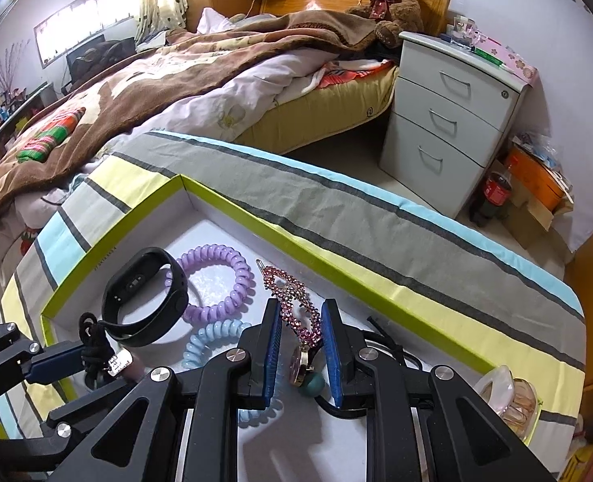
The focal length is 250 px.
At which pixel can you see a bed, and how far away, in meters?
(138,86), 0.485 meters

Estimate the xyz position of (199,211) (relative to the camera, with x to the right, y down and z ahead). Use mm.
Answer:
(-72, -22, 173)

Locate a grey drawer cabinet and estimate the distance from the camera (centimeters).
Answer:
[450,131], 60.9 centimeters

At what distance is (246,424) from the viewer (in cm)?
9.8

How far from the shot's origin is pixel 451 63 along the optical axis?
0.462m

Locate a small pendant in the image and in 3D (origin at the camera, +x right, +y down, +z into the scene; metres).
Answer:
(305, 370), at (0.004, 0.060, 0.104)

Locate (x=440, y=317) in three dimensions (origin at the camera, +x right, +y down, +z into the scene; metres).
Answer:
(0.088, 0.047, 0.129)

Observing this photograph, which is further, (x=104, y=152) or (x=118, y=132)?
(x=118, y=132)

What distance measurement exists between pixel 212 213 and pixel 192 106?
381 mm

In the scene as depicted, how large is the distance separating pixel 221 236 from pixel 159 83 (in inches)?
25.70

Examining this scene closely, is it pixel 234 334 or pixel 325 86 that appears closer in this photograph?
pixel 234 334

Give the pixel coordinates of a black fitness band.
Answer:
(147,296)

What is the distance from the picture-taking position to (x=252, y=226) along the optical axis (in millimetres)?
137

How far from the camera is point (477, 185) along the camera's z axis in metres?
0.699

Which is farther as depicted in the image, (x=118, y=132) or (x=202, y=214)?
(x=118, y=132)

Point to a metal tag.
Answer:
(119, 362)

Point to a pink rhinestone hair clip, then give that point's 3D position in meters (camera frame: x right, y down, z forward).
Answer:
[293,304], at (-0.002, 0.035, 0.133)

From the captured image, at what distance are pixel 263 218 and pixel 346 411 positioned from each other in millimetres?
132

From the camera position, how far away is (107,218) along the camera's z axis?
180mm

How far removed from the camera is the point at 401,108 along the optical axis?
705 mm

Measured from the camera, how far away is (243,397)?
0.064 metres

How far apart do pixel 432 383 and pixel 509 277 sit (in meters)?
0.146

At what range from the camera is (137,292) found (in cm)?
13.8
